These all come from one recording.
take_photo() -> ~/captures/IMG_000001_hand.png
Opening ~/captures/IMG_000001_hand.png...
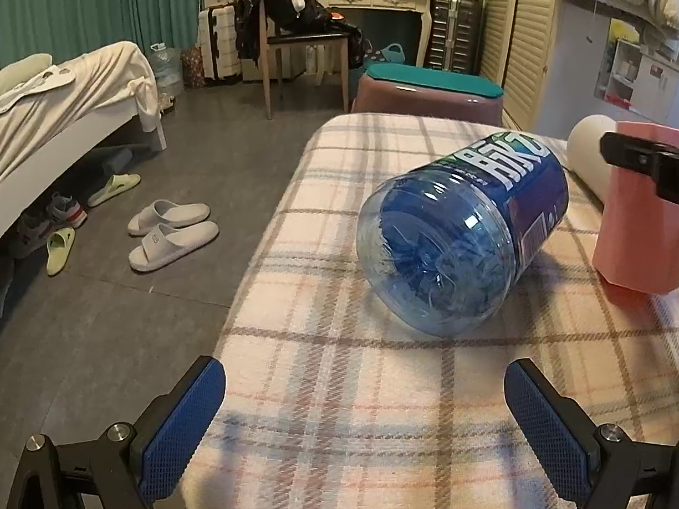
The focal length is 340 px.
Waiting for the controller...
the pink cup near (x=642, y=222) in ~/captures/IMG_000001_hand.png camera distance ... 143 millimetres
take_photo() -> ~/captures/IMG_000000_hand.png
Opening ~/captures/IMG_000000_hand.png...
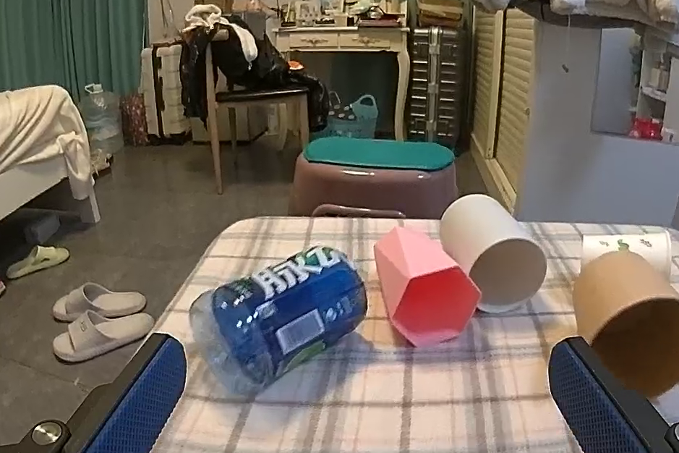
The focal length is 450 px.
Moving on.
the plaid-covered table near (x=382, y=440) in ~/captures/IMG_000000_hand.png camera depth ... 238 millimetres
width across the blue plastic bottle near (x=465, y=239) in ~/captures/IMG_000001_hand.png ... 60 millimetres
